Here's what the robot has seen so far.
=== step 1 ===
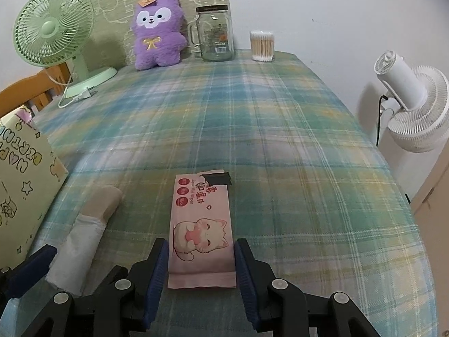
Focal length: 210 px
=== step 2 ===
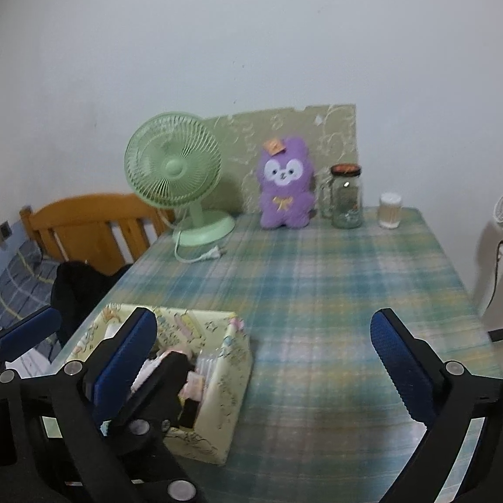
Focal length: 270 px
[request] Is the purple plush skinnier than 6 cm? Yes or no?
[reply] No.
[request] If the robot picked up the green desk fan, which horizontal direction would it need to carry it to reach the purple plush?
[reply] right
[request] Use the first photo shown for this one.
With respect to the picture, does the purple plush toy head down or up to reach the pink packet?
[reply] down
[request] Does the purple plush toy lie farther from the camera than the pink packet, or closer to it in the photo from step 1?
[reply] farther
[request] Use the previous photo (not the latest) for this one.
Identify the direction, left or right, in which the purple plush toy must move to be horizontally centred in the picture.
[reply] right
